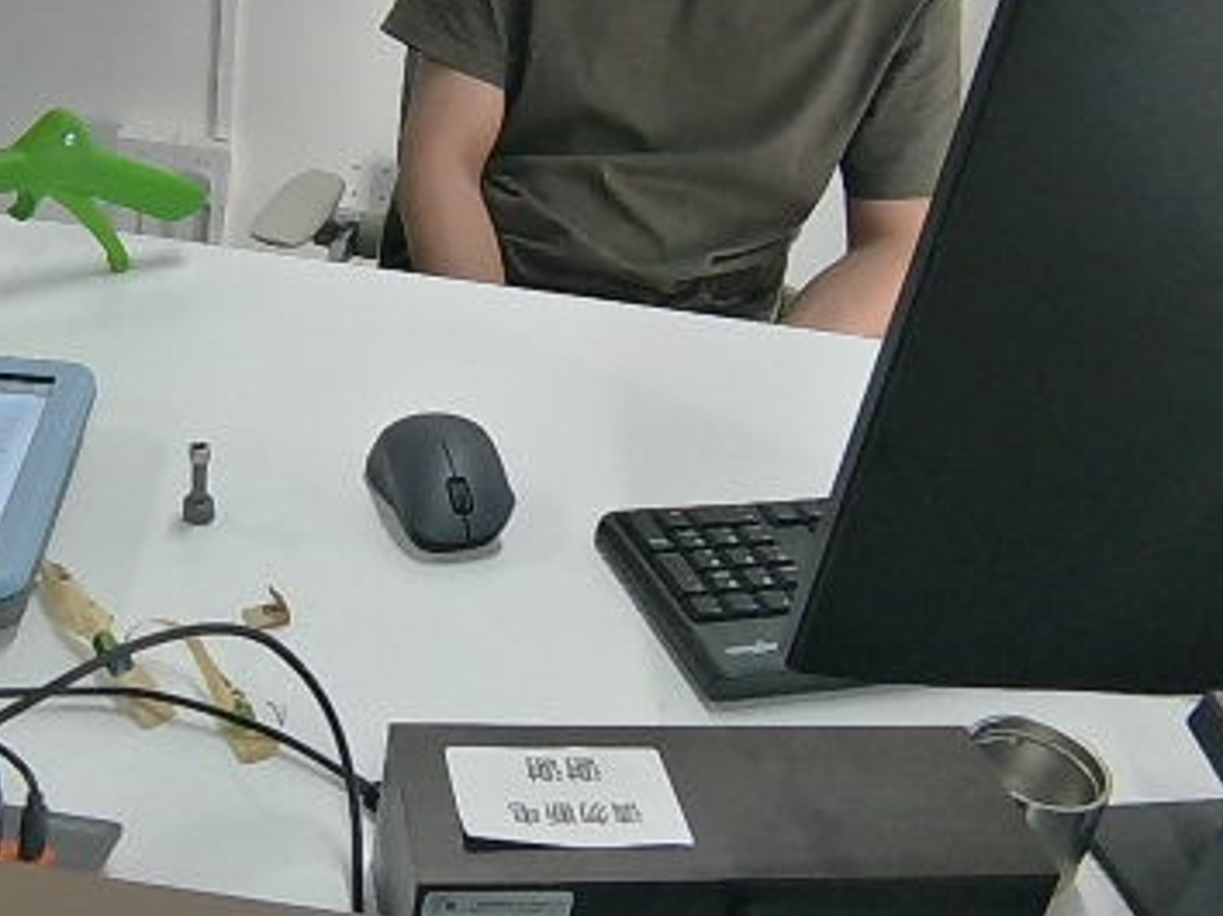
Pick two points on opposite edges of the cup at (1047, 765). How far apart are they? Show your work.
Physical span ≈ 5.6 cm
Opposite edges: (1017, 718), (1093, 837)
Apparent span = √((1093 - 1017)² + (837 - 718)²) = 141 px
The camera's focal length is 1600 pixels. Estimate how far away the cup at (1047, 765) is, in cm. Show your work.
Depth = focal length × physical span / apparent span = 1600 × 5.6 / 141 = 63.5 cm
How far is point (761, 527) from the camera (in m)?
0.833
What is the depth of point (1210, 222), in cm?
43.7
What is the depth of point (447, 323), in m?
1.039
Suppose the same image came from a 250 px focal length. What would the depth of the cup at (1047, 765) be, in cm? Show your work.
Depth = focal length × physical span / apparent span = 250 × 5.6 / 141 = 9.9 cm
